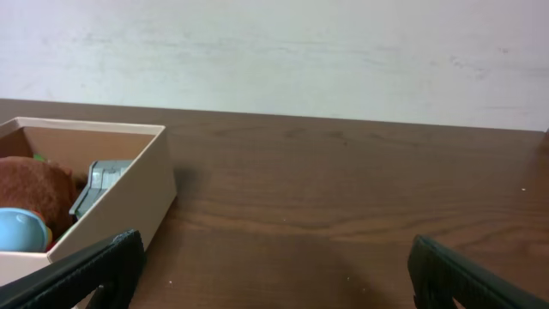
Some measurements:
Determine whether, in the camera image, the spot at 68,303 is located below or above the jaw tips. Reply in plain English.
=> In the camera image, the spot at 68,303 is below the jaw tips.
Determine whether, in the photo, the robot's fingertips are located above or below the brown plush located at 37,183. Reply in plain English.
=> In the photo, the robot's fingertips are below the brown plush located at 37,183.
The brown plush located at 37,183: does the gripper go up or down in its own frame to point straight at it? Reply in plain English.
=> For pointing at the brown plush located at 37,183, the required vertical shift in gripper coordinates is down.
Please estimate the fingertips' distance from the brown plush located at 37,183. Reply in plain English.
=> The brown plush located at 37,183 lies roughly 28.8 cm from the fingertips.
